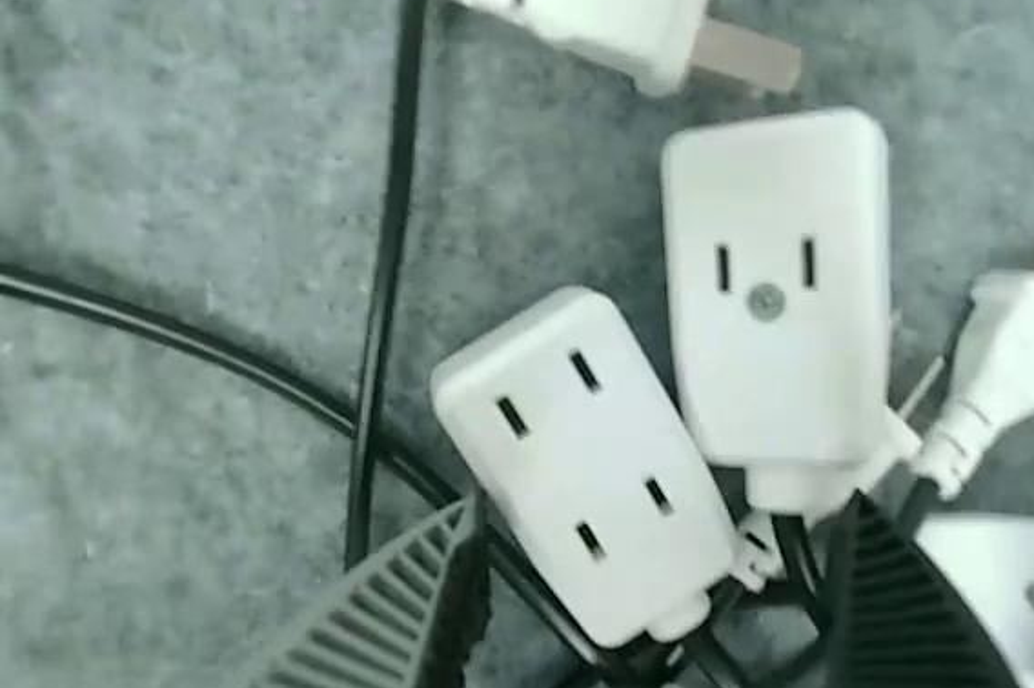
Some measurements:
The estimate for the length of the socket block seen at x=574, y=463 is 6 cm.
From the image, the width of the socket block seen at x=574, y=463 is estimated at 3 cm.
